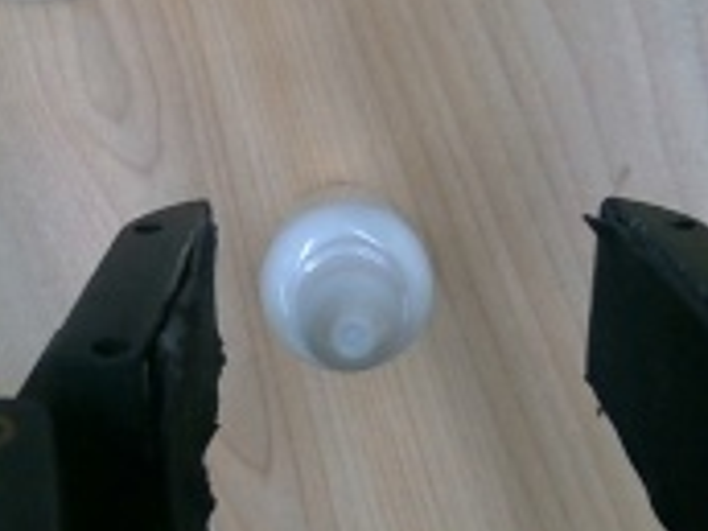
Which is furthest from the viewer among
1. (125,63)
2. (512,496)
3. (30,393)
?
(512,496)

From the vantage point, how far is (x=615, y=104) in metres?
0.20

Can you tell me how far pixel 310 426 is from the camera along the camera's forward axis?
0.21m

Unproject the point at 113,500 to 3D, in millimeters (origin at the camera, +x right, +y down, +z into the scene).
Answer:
(-20, 19, 75)

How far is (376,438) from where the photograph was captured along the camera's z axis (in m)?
0.21

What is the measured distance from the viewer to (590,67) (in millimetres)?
201

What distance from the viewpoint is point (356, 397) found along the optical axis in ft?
0.70

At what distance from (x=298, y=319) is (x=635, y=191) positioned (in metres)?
0.10

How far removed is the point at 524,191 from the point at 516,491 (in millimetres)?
72

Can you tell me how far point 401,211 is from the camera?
0.674 ft

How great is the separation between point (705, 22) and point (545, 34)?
0.04 meters

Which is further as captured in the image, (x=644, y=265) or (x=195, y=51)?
(x=195, y=51)

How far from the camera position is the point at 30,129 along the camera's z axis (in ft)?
0.65

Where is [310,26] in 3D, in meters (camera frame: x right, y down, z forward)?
(-0.010, -0.054, 0.197)

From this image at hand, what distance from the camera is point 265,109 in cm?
20.0

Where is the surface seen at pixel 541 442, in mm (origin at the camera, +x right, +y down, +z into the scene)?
(44, 42, 216)

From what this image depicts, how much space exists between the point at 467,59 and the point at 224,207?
0.06 m

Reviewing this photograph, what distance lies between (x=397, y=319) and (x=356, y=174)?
0.06m

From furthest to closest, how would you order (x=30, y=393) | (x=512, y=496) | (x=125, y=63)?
(x=512, y=496) → (x=125, y=63) → (x=30, y=393)

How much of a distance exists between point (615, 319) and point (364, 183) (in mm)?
112

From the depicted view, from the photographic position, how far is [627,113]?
20.3 centimetres

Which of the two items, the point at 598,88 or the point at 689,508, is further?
the point at 598,88
